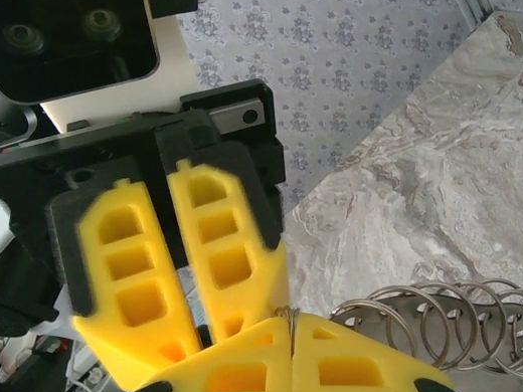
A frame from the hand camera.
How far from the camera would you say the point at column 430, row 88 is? ~714 mm
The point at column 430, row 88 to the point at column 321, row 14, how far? ~246 mm
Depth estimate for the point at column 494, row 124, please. ~571 mm
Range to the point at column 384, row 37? ~746 mm
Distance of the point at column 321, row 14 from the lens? ~694 mm
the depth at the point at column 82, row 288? ~101 mm
